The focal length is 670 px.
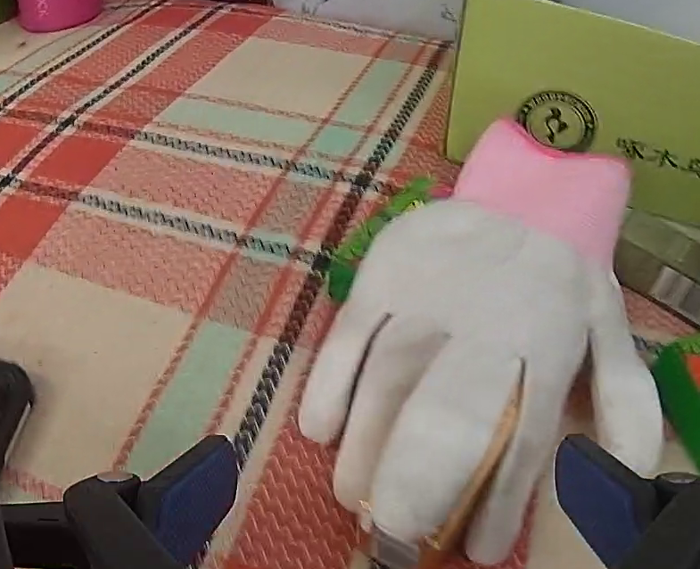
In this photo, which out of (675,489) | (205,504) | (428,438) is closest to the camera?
(675,489)

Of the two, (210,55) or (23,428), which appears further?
(210,55)

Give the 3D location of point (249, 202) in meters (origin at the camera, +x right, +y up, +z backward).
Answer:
(-0.042, 0.034, -0.274)

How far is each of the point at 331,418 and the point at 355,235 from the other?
0.242ft

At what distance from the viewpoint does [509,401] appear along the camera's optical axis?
176 millimetres

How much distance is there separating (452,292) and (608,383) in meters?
0.059

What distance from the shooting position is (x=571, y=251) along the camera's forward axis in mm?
218

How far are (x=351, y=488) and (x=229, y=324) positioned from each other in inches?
3.17

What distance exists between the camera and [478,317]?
0.637 feet

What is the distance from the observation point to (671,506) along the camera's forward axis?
0.276 feet

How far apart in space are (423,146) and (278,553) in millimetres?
201

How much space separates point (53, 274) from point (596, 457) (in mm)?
207

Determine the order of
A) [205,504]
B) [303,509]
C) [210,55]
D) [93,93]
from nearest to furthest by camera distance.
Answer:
1. [205,504]
2. [303,509]
3. [93,93]
4. [210,55]

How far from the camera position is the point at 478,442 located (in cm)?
16.6

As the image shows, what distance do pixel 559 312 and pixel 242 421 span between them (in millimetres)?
105

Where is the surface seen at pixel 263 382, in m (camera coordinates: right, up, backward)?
(-0.029, -0.032, -0.216)

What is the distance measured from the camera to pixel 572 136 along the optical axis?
0.884 feet

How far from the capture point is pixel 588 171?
243 mm

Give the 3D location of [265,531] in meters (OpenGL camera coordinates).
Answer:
(-0.025, -0.070, -0.180)

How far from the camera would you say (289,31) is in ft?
1.284

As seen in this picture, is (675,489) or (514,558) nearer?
(675,489)

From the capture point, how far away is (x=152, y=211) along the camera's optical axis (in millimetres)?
267

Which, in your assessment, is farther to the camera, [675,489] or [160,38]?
[160,38]
